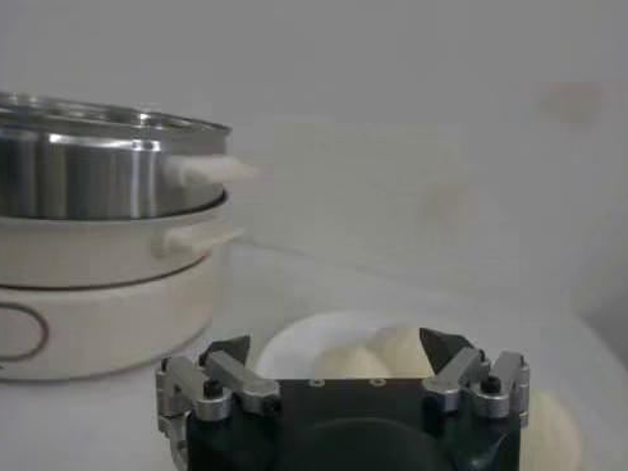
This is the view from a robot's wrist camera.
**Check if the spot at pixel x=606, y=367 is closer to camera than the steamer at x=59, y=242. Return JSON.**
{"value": false}

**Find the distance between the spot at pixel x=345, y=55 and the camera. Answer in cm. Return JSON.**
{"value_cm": 66.4}

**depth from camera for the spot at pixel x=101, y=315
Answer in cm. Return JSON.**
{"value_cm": 31.7}

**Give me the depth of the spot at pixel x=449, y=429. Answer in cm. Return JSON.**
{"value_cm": 13.7}

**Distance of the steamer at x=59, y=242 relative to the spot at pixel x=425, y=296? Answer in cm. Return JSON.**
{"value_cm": 54.3}

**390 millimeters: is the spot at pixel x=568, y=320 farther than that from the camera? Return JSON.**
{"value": true}

